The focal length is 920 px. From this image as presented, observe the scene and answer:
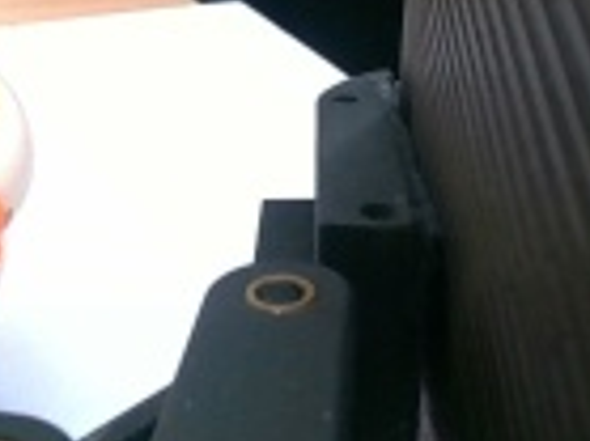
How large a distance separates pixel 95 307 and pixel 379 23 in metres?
1.103

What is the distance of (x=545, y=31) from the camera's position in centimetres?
6.2

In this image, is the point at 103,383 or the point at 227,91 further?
the point at 227,91

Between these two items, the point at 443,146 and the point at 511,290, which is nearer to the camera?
the point at 511,290

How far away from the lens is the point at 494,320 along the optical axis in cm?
7.5

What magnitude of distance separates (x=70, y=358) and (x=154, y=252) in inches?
2.92

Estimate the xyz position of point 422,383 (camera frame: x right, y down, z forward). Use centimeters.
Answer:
(1.4, 1.7, 9.9)

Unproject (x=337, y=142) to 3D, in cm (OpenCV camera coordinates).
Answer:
(0.5, -1.0, 11.1)

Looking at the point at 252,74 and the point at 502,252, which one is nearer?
the point at 502,252

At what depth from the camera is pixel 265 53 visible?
0.584 m

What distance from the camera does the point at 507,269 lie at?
0.071m

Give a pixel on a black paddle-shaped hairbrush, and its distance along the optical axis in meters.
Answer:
(558, 57), 0.059 meters

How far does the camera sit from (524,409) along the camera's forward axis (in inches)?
2.65

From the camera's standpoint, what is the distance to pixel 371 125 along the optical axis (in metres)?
0.118

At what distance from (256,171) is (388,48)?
0.961m

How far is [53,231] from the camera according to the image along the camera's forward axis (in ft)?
1.228

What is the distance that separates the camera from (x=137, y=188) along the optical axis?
0.419m

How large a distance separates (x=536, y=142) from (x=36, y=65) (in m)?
0.439
